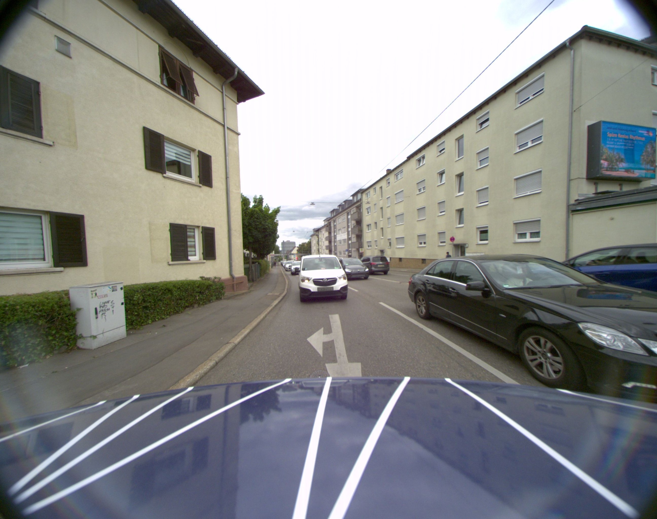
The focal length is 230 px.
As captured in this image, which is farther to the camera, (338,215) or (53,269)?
(338,215)

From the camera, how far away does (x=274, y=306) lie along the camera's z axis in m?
8.22

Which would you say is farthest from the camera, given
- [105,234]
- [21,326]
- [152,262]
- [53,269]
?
[152,262]

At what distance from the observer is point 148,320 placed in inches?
204

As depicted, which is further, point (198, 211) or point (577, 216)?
point (577, 216)

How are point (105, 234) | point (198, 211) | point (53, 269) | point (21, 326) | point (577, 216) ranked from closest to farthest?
point (21, 326) → point (53, 269) → point (105, 234) → point (198, 211) → point (577, 216)

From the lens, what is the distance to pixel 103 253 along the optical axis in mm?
6224

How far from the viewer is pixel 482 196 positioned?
1765 cm

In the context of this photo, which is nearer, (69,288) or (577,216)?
(69,288)

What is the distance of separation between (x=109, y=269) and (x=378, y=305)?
7.89 m

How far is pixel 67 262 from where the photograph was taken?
557cm

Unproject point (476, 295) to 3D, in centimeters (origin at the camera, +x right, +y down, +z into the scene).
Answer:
(236, 54, 371)

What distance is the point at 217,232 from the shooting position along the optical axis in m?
9.53

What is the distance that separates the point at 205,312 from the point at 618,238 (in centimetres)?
1766

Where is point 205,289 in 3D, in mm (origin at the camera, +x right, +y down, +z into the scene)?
(-3910, 853, 7261)

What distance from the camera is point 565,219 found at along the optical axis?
12.6 m

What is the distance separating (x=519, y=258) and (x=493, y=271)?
47.0 feet

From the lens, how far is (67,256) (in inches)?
219

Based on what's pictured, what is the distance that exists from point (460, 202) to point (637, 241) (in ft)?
35.2

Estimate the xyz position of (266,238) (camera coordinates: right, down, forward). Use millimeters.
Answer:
(-4173, -1577, 15228)

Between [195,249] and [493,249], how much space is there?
18.8m

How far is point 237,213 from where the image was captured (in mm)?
10507

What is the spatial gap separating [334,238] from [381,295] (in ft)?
182
